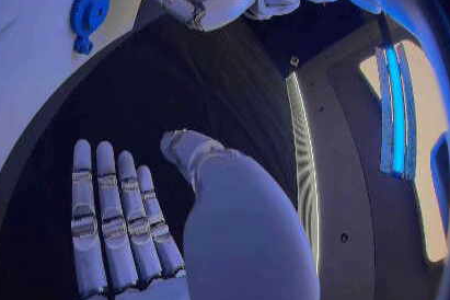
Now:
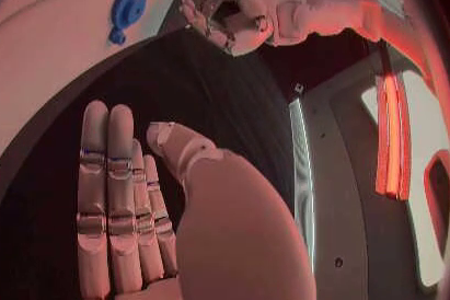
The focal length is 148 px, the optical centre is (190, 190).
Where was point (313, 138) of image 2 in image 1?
[312, 113]
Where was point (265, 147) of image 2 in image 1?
[263, 127]
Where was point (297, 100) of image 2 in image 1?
[293, 74]
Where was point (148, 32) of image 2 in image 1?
[119, 30]
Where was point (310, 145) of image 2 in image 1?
[309, 120]
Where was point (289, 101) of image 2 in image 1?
[285, 76]
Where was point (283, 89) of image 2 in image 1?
[278, 64]
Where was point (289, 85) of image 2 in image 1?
[284, 60]
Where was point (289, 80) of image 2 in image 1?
[284, 54]
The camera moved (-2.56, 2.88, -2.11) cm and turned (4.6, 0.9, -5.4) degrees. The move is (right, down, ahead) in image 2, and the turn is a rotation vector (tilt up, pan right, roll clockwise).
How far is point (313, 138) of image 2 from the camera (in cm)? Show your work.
Match in image 1: (312, 113)
Lens distortion: too large to triangulate
Depth by eye: about 177.9 cm
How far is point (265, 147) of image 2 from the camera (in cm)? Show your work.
Match in image 1: (263, 127)
Lens distortion: too large to triangulate
Depth by eye: about 129.8 cm
